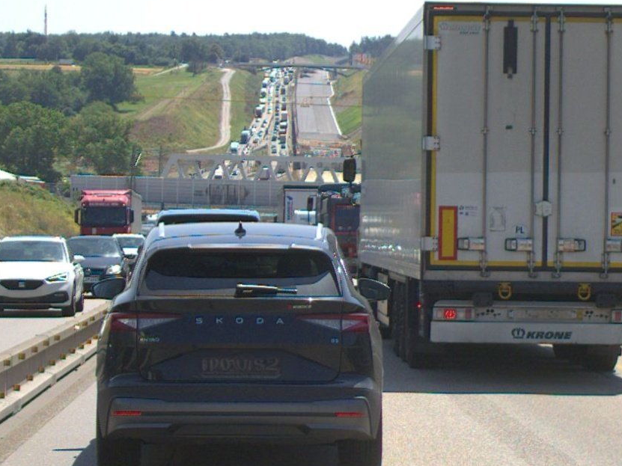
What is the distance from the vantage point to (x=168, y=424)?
15134 millimetres

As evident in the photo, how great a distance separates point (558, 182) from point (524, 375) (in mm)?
2829

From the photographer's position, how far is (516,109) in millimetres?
26457

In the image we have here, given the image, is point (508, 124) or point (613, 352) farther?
point (613, 352)

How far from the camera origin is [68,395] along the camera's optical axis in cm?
2417

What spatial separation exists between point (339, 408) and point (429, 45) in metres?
15.1

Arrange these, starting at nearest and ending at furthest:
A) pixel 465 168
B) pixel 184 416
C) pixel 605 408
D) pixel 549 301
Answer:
1. pixel 184 416
2. pixel 605 408
3. pixel 465 168
4. pixel 549 301

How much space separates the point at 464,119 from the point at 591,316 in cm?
314

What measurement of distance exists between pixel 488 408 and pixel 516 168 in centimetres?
413

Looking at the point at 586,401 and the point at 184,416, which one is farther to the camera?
the point at 586,401

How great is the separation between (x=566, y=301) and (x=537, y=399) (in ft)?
8.14

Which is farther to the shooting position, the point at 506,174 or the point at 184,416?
the point at 506,174

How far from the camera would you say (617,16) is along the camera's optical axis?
86.9ft

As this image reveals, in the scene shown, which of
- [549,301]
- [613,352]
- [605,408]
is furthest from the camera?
[549,301]

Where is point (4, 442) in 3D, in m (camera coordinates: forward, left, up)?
(18.67, 2.23, -1.52)

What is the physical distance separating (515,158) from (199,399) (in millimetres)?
11851

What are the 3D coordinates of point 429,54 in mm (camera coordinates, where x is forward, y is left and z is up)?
(29715, -1369, 2056)

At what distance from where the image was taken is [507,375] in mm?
28384

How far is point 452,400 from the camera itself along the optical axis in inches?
942

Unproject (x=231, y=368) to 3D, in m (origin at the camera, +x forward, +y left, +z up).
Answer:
(15.17, 0.47, -0.80)

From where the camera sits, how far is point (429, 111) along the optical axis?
96.9 feet

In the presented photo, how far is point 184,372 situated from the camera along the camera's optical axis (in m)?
15.2

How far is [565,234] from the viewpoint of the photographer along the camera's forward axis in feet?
87.0
